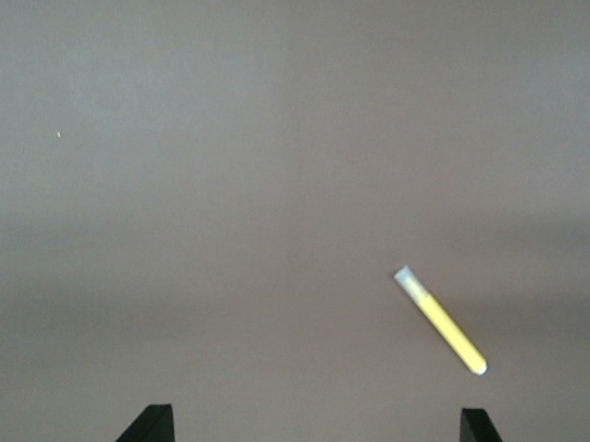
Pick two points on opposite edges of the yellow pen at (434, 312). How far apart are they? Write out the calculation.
Real size: about 13.5 cm
Edges: (400, 271), (484, 372)
Size in the image = sqrt((484 - 400)^2 + (372 - 271)^2) = 131 px
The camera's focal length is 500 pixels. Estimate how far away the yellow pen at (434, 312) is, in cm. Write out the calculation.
Depth = focal length * real size / size in the image = 500 * 13.5 / 131 = 51.5 cm
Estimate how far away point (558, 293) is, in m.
0.482
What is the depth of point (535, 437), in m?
0.512
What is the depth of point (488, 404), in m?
0.507
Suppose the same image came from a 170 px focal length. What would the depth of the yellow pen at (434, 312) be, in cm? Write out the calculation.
Depth = focal length * real size / size in the image = 170 * 13.5 / 131 = 17.5 cm
